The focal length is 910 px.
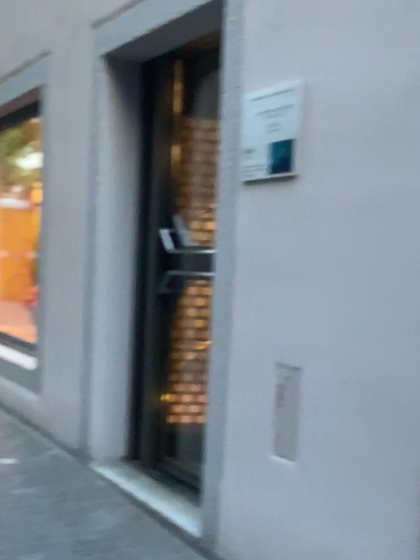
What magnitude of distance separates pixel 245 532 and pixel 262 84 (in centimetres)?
159

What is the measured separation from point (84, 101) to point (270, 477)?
2.59 m

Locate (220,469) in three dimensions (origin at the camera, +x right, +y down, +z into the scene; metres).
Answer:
(0.04, 0.71, 3.36)

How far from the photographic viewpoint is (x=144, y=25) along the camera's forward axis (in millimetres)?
4272

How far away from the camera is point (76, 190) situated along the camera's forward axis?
4.99 meters

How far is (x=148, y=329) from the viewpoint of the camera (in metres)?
4.73

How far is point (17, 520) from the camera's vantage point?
3788mm

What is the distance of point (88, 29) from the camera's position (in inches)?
192

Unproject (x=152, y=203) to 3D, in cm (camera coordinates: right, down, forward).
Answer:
(-29, -39, 464)

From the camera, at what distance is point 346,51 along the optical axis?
276cm

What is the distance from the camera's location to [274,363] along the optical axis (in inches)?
122

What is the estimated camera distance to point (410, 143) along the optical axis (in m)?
2.47

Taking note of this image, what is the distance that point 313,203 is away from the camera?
2918 millimetres

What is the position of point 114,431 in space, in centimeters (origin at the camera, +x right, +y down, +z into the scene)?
(-50, 79, 474)
